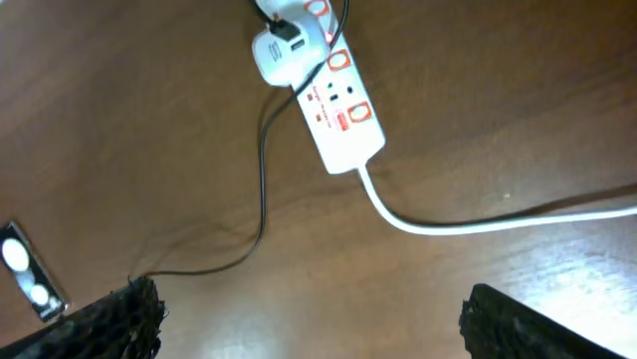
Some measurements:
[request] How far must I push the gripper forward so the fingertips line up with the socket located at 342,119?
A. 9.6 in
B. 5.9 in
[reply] A. 9.6 in
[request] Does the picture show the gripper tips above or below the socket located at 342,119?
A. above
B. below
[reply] B. below
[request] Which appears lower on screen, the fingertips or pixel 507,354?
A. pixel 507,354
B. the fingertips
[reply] A. pixel 507,354
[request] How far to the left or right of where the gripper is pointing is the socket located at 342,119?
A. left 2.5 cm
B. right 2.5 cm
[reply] B. right 2.5 cm
